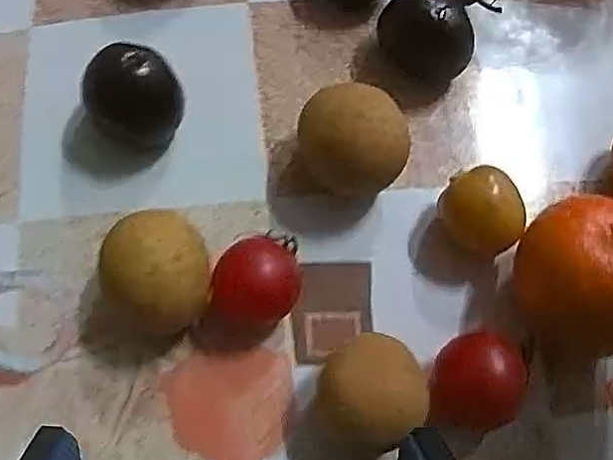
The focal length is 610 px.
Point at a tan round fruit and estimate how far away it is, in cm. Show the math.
Position in the image: (373, 395)
Edge pixels: (326, 422), (417, 362)
Apparent size = √((417 - 326)² + (422 - 362)²) = 109 px
Physical size ≈ 2.3 cm
Depth = focal length · physical size / apparent size = 610 · 2.3 / 109 = 12.9 cm
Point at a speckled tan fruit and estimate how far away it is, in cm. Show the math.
Position in the image: (152, 269)
Edge pixels: (112, 228), (204, 309)
Apparent size = √((204 - 112)² + (309 - 228)²) = 123 px
Physical size ≈ 2.7 cm
Depth = focal length · physical size / apparent size = 610 · 2.7 / 123 = 13.4 cm
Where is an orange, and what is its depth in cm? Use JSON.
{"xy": [588, 265], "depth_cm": 11.7}
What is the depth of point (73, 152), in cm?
15.7
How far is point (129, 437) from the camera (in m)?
0.139
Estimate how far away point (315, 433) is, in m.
0.139
